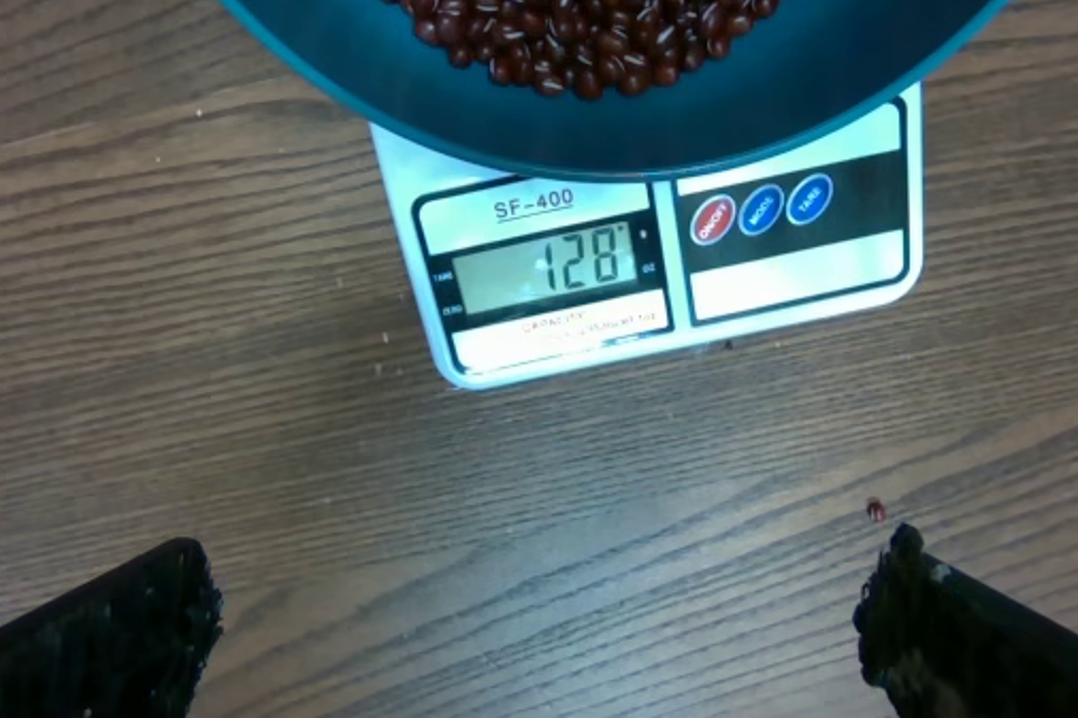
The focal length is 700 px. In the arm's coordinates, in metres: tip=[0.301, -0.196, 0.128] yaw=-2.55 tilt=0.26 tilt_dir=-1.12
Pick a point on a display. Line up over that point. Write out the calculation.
Display: pixel (578, 260)
Going straight down, the gripper lands at: (537, 366)
Error right in the image ≈ 0.012 m
Error up in the image ≈ 0.033 m
Image right, in the arm's axes = (cos(yaw), sin(yaw)) = (cos(-2.55), sin(-2.55)) = (-0.830, -0.558)
Image up, in the arm's axes = (-sin(yaw), cos(yaw)) = (0.558, -0.830)
Move = error right * image right + error up * image up = 0.012 * (-0.830, -0.558) + 0.033 * (0.558, -0.830) = (0.008, -0.034) m
New position = tip + move = (0.301, -0.196) + (0.008, -0.034) = (0.309, -0.230) m
Distance to move = sqrt(0.008^2 + (-0.034)^2) = 0.035 m
Already lined up (within 0.02 m)? 0.035 >= 0.02, so no
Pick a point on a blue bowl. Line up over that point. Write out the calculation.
Blue bowl: pixel (885, 11)
Going straight down, the gripper lands at: (537, 366)
Error right in the image ≈ 0.069 m
Error up in the image ≈ 0.089 m
Image right, in the arm's axes = (cos(yaw), sin(yaw)) = (cos(-2.55), sin(-2.55)) = (-0.830, -0.558)
Image up, in the arm's axes = (-sin(yaw), cos(yaw)) = (0.558, -0.830)
Move = error right * image right + error up * image up = 0.069 * (-0.830, -0.558) + 0.089 * (0.558, -0.830) = (-0.008, -0.112) m
New position = tip + move = (0.301, -0.196) + (-0.008, -0.112) = (0.293, -0.308) m
Distance to move = sqrt((-0.008)^2 + (-0.112)^2) = 0.112 m
Already lined up (within 0.02 m)? 0.112 >= 0.02, so no
